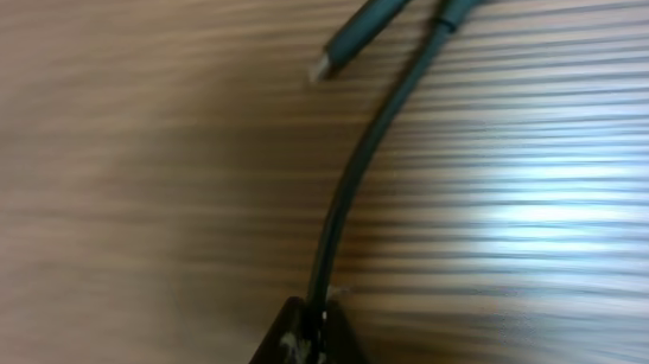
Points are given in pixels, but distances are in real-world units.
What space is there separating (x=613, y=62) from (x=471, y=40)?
0.031 m

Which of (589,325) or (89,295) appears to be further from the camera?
(89,295)

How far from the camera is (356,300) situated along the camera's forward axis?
100 millimetres

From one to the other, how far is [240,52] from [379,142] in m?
0.047

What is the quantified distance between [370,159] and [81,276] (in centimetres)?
10.0

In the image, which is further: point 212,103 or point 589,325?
point 212,103

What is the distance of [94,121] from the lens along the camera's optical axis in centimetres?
12.0

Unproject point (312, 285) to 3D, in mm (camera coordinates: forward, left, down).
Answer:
(101, 3, 27)

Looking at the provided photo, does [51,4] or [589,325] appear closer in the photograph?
[589,325]

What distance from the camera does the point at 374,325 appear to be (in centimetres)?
9.9

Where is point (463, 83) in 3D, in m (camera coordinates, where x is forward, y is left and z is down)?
(0.094, -0.034, -0.024)

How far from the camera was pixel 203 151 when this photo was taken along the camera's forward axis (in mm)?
111

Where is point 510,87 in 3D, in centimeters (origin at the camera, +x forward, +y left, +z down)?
(9.1, -4.4, -2.2)

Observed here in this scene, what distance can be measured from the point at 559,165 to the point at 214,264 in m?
0.093

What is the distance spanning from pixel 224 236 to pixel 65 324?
6.6 cm

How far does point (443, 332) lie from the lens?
0.095m

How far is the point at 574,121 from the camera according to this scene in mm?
88

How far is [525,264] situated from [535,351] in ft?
0.067

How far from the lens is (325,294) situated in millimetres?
101

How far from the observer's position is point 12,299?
12.9 centimetres

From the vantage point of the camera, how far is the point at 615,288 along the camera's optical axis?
8.6 centimetres
